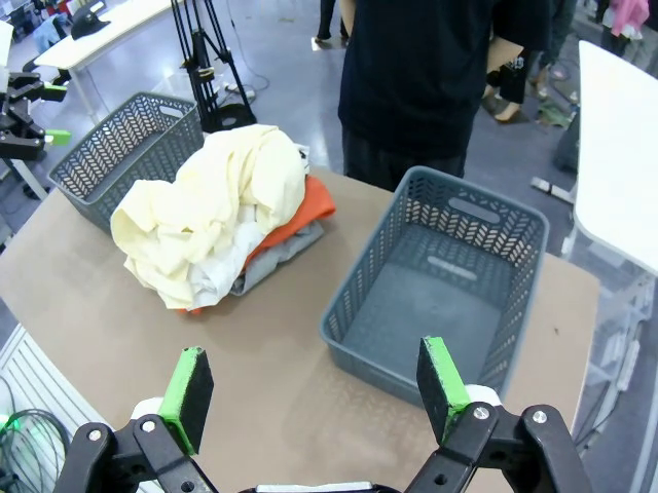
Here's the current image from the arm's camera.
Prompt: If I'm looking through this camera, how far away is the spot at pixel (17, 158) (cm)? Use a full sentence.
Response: The spot at pixel (17, 158) appears at a camera distance of 31.9 cm.

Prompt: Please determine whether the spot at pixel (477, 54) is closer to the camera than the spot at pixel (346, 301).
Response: No.

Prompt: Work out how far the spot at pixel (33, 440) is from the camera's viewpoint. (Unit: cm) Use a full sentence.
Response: Along the camera's viewing axis, the spot at pixel (33, 440) is 56.5 cm out.

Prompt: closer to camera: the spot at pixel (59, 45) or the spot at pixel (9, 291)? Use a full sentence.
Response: Of the spot at pixel (59, 45) and the spot at pixel (9, 291), the shallower in depth is the spot at pixel (9, 291).

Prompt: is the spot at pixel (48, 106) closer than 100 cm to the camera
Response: No.

